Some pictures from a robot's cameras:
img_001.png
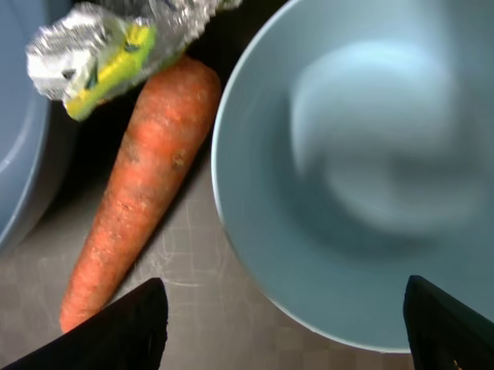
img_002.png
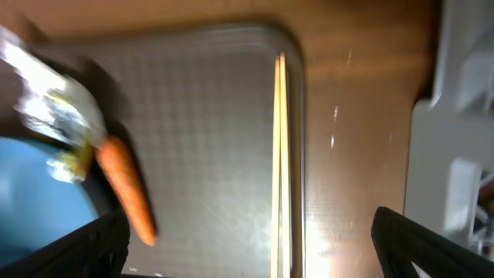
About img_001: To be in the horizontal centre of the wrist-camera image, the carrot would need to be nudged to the right.
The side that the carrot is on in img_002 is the left.
